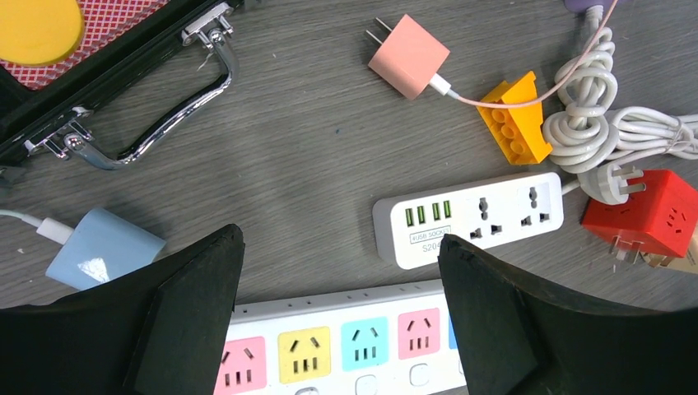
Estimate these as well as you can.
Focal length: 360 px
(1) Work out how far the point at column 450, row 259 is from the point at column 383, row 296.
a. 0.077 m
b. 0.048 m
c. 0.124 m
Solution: c.
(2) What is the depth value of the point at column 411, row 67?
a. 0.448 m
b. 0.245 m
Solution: b.
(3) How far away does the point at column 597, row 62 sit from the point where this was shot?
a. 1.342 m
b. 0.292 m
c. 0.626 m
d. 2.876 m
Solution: b.
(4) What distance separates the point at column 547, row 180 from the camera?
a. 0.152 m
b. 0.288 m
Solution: b.
